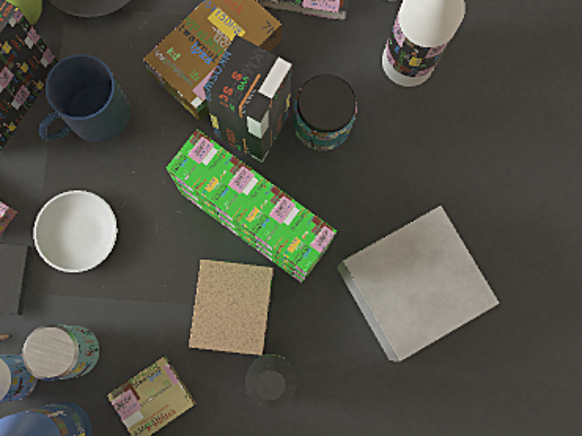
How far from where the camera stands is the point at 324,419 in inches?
41.21

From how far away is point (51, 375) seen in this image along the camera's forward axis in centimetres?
92.9

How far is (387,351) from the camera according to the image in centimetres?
103.3

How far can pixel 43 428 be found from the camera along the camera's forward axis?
85.2cm

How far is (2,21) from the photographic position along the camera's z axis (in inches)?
36.53

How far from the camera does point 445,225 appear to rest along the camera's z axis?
3.281 feet

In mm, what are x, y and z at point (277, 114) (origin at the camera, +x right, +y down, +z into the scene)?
(-17, -132, 997)

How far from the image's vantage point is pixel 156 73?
3.485 feet

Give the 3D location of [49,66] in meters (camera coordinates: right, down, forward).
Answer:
(-0.337, -0.211, 1.092)

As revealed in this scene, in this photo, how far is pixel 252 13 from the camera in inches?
42.15

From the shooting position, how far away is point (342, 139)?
1.072 m
